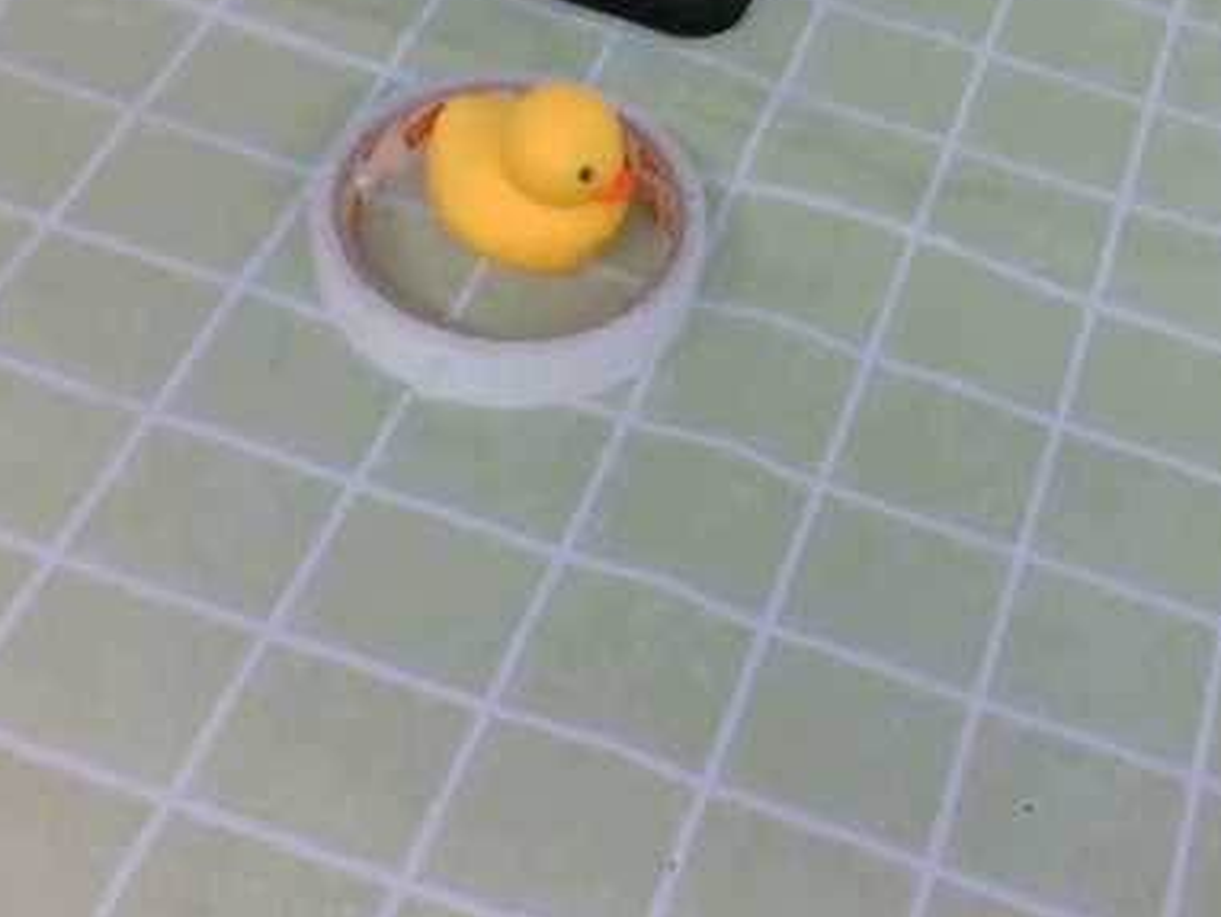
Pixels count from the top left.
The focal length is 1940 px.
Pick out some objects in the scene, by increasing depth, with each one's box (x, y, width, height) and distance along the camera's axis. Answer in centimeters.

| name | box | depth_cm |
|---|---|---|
| white tape roll | [308, 74, 400, 333] | 43.3 |
| yellow rubber duck | [426, 83, 212, 190] | 44.5 |

